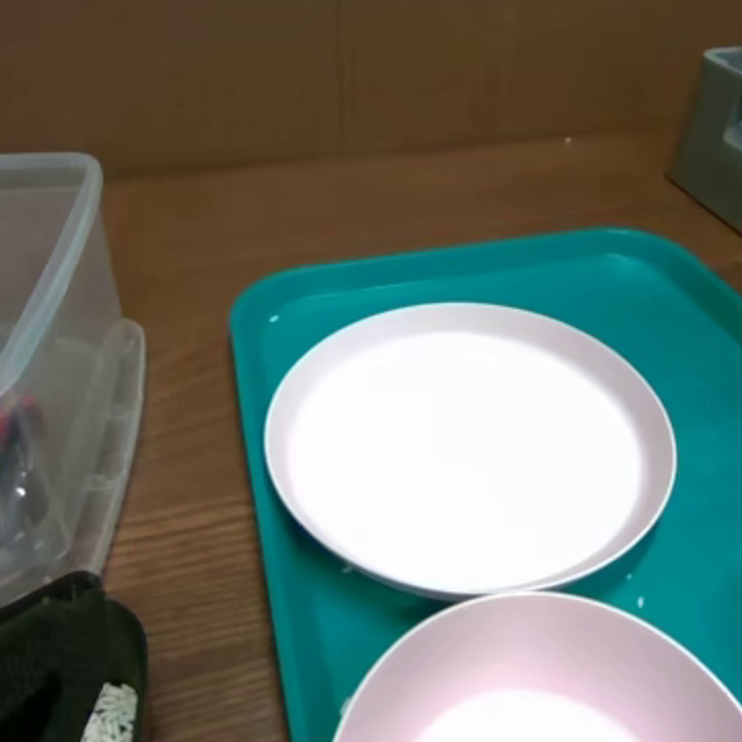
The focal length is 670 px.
Prompt: How far ahead of the fingertips, in the direction they point, is the white plate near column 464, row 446? Round it.
Response: 8 in.

Prompt: How far ahead of the fingertips, in the direction they point, is the pinkish bowl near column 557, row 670? Round it.
Response: 3 in.

Prompt: to point at the pinkish bowl how must the gripper move in left right and up down
Round it.
Response: 2 in to the right, 4 in down.

Prompt: In this wrist-cam shot, is the white plate on the left or the right side of the fingers?
Response: Right.

